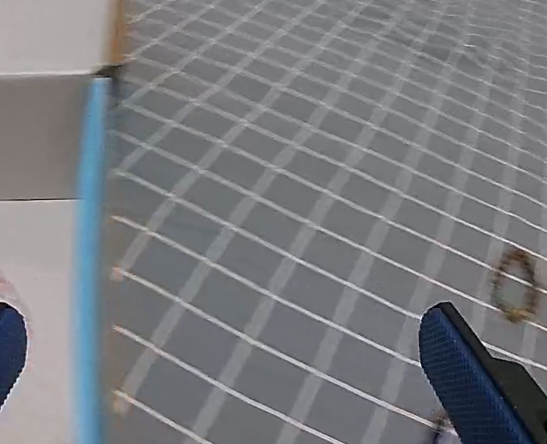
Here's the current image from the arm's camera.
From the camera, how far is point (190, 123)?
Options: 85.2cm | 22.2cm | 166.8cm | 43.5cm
43.5cm
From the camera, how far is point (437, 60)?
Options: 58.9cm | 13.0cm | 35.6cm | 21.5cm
58.9cm
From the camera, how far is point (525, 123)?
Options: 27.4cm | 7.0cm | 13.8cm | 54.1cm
54.1cm
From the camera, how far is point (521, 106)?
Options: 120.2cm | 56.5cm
56.5cm
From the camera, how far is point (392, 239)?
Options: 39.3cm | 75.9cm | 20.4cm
39.3cm
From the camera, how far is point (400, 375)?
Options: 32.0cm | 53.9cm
32.0cm
